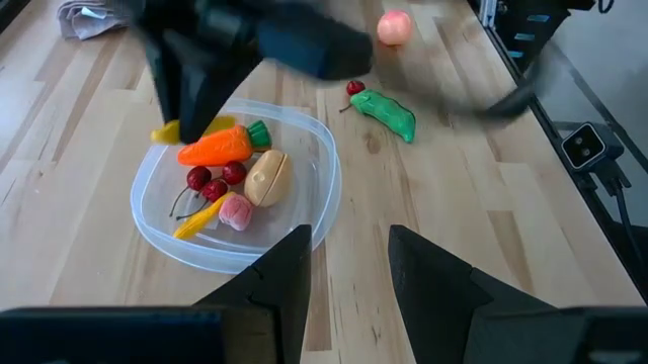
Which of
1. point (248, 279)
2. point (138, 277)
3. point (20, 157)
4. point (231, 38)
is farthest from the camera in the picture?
point (20, 157)

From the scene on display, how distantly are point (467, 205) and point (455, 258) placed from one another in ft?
1.02

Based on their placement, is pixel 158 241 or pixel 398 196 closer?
pixel 158 241

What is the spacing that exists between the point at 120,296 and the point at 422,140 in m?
0.36

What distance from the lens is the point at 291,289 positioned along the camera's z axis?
0.228 feet

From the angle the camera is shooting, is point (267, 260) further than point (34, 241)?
No

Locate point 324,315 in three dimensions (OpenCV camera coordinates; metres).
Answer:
(-0.003, 0.111, 0.278)

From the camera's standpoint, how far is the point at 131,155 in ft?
1.13

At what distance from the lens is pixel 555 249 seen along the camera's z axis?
347 mm

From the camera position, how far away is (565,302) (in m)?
0.31

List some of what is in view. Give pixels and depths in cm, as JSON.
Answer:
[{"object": "orange carrot", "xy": [216, 149], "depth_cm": 31.7}]

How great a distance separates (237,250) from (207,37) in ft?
0.59

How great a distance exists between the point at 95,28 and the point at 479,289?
560 millimetres

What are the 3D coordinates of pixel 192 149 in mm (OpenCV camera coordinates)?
(-131, -35, 318)

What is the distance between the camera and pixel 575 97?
2.09m

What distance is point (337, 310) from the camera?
0.927ft

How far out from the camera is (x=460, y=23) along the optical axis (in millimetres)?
607

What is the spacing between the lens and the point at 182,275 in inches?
11.10
